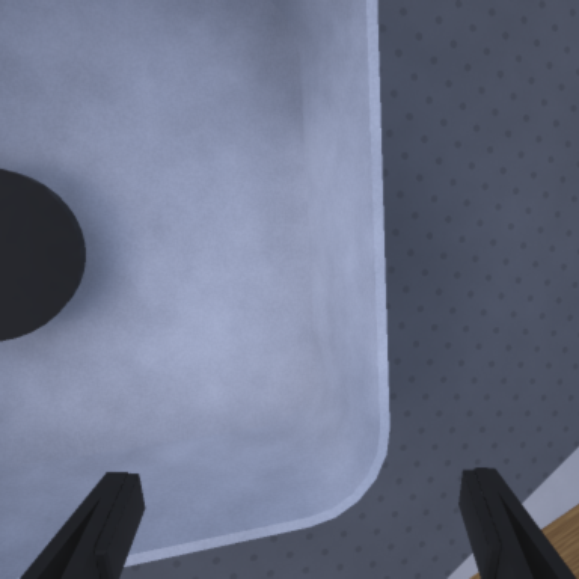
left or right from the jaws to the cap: left
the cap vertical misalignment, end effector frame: 0.8 inches up
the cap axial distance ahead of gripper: 2.9 inches
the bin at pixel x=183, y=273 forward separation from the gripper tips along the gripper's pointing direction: 3.9 inches
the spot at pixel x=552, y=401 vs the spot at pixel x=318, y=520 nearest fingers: the spot at pixel x=318, y=520
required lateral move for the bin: left
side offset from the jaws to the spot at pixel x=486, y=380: 3.0 inches right
